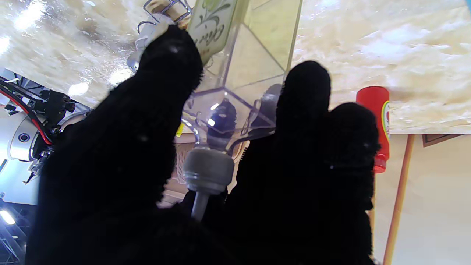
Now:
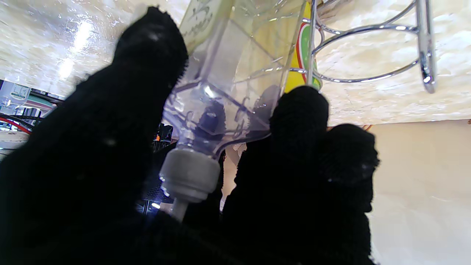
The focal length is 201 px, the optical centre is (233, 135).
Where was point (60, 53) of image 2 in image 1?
[28, 29]
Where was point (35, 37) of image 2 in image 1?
[11, 12]
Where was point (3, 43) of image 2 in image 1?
out of view
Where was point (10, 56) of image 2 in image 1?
out of view
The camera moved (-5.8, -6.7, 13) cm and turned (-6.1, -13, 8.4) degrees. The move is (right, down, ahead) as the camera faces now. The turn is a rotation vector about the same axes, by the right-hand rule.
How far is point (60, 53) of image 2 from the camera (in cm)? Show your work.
Same point in image 1: (28, 29)
Lens distortion: too large to triangulate
Depth: about 33.7 cm
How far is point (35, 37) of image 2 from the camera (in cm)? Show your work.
Same point in image 1: (11, 12)
Lens distortion: too large to triangulate
Depth: about 29.5 cm
